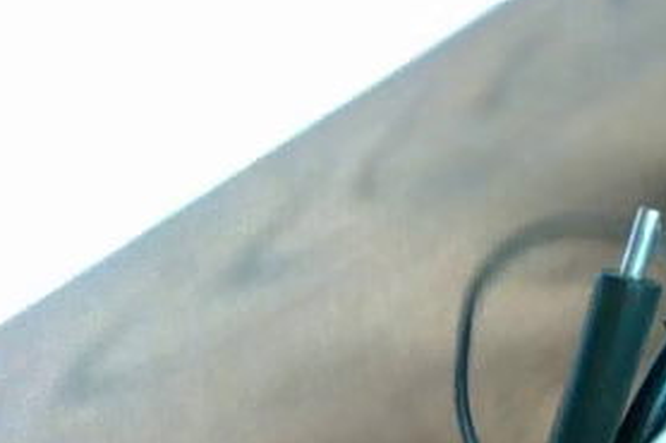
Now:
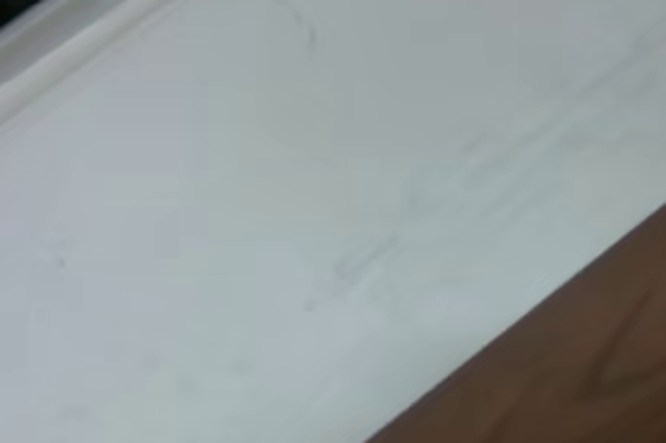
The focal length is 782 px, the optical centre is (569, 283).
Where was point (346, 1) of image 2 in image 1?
out of view
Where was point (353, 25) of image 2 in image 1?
out of view
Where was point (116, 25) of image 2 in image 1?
out of view
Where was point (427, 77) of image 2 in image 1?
out of view
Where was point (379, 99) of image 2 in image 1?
out of view
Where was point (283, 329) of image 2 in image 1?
out of view
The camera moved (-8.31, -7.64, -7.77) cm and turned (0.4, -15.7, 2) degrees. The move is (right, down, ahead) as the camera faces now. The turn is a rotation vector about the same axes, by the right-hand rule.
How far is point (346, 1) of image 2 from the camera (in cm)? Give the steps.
In image 1: out of view, so can't triangulate
Depth by eye ≈ 46.4 cm
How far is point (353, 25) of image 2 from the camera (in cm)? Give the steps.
In image 1: out of view, so can't triangulate
Depth by eye ≈ 47.3 cm
